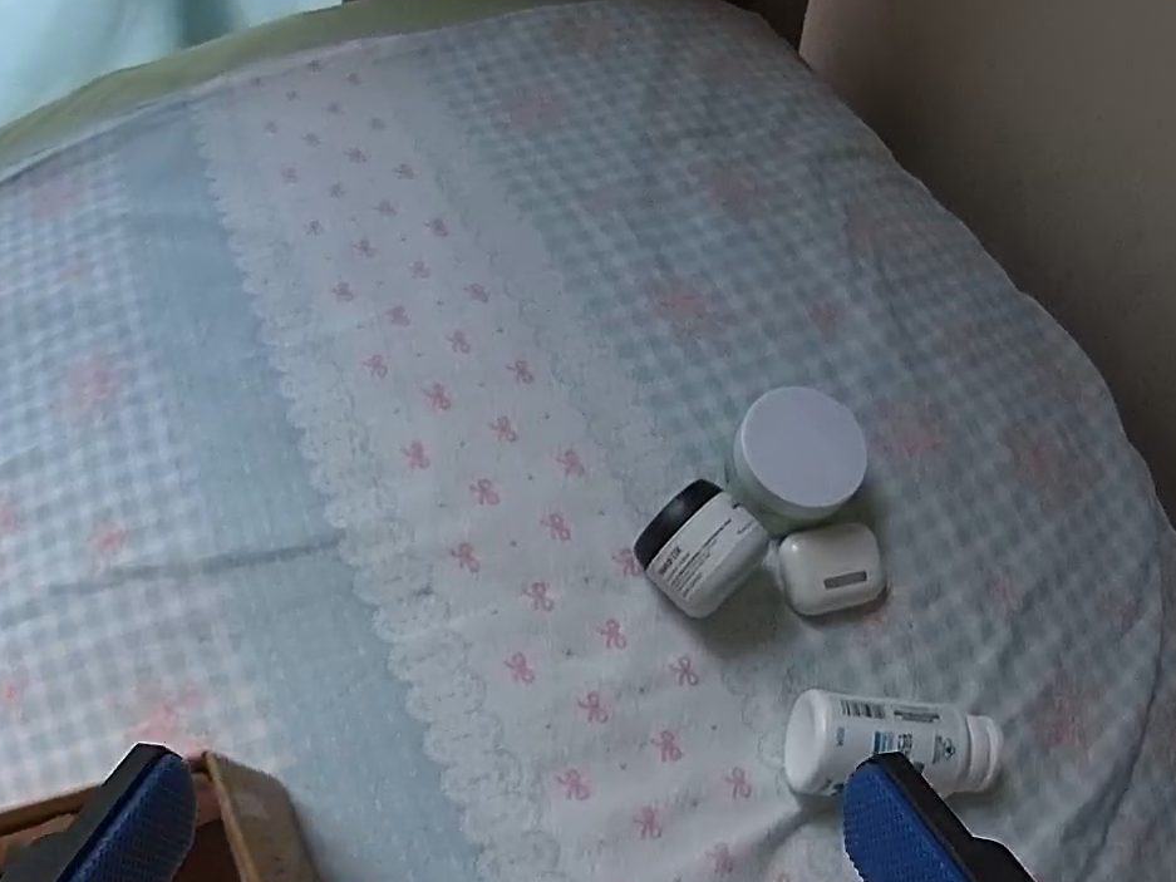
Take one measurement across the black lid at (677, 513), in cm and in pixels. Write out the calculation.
Physical size ≈ 4.9 cm
Edges: (636, 557), (709, 481)
Size in the image = √((709 − 636)² + (557 − 481)²) = 105 px
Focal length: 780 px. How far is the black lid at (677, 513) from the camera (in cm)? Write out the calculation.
Distance from the camera = focal length × physical size / size in the image = 780 × 4.9 / 105 = 36.4 cm
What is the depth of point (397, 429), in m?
0.405
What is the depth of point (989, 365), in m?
0.440
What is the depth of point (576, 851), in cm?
33.1
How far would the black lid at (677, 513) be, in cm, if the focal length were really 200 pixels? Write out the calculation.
Distance from the camera = focal length × physical size / size in the image = 200 × 4.9 / 105 = 9.3 cm
